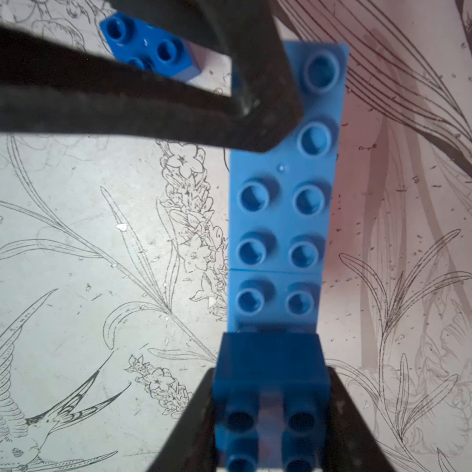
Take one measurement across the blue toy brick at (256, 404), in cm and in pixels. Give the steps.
Actual size ≈ 3.1 cm
Edge pixels: (215, 404), (328, 405)
Apparent size = √((328 - 215)² + (405 - 404)²) = 113 px
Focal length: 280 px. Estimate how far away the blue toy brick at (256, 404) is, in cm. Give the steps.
Depth = focal length · actual size / apparent size = 280 · 3.1 / 113 = 7.7 cm
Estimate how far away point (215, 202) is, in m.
0.17
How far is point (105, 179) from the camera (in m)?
0.16
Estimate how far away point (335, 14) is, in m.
0.14
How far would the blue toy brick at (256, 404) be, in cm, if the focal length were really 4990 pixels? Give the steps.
Depth = focal length · actual size / apparent size = 4990 · 3.1 / 113 = 136.9 cm
